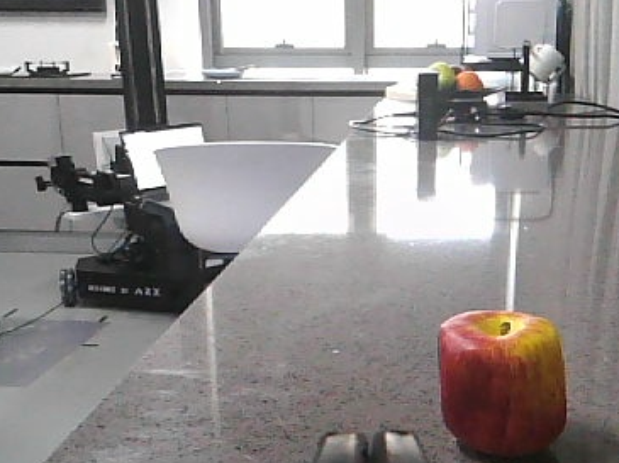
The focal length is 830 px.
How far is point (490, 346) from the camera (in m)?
0.391
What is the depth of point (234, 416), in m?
0.449
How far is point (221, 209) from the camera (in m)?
2.487
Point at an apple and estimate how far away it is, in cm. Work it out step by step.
Location: (502, 365)
Edges: (502, 311), (502, 455)
Span in pixels = 455 - 311 = 144 px
True span: about 7.0 cm
Depth = focal length * true span / span in pixels = 830 * 7.0 / 144 = 40.3 cm
